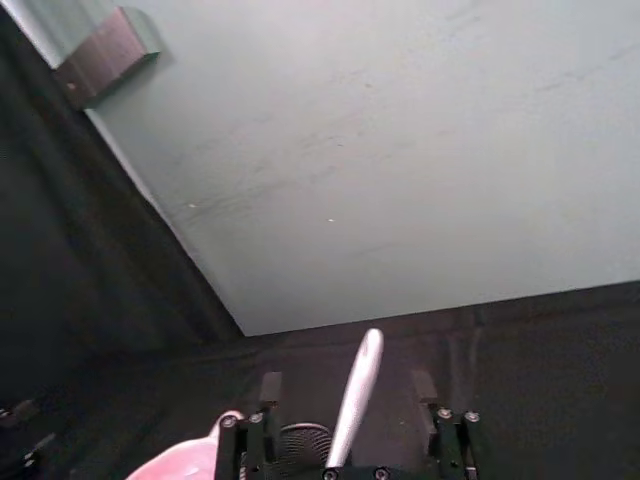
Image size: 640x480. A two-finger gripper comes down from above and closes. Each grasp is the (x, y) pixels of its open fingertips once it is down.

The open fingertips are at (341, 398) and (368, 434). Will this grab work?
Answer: Yes

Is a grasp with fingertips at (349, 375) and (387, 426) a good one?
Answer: Yes

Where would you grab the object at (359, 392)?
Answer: [[350, 366], [393, 430]]

